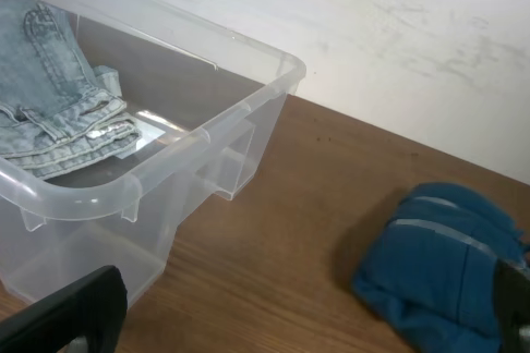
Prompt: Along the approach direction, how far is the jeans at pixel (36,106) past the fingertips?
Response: 24.7 centimetres ahead.

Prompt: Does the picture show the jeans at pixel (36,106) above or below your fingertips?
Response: In the picture, the jeans at pixel (36,106) is above the fingertips.

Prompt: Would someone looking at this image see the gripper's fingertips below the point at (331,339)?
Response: No.

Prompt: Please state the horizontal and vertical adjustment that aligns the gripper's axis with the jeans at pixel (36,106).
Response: It's 24.4 centimetres to the left and 2.4 centimetres down.

